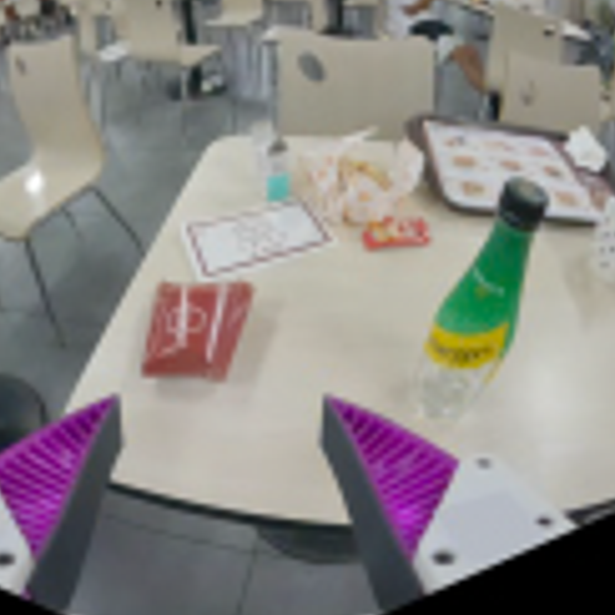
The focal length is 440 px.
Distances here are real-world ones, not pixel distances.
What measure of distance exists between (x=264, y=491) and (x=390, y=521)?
248 millimetres

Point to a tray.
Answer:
(506, 168)

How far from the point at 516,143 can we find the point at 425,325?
0.47 metres

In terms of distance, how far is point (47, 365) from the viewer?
4.036ft

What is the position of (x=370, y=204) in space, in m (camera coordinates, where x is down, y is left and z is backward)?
(-0.124, -0.080, -0.529)

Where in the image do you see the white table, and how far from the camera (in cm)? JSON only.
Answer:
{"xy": [365, 385], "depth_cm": 38.1}

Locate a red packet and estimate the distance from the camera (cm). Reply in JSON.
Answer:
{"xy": [199, 325], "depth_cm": 37.8}

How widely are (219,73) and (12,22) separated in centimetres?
473.8

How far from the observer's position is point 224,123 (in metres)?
2.44

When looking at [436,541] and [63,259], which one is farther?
[63,259]

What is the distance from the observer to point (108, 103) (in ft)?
8.89

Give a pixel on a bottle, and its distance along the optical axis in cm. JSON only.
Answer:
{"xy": [486, 284], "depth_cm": 27.1}

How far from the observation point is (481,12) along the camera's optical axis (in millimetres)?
1631

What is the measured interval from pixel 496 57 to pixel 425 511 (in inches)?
78.77

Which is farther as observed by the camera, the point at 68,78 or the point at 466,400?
the point at 68,78

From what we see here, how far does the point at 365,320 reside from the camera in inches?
17.02

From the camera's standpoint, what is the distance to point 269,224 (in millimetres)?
529

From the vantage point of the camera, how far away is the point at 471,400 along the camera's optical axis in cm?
32.9

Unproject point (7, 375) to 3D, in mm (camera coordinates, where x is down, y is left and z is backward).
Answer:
(246, 897, -1117)

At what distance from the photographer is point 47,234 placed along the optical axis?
65.31 inches

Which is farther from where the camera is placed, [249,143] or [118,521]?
[118,521]

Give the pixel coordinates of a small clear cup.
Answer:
(602, 249)
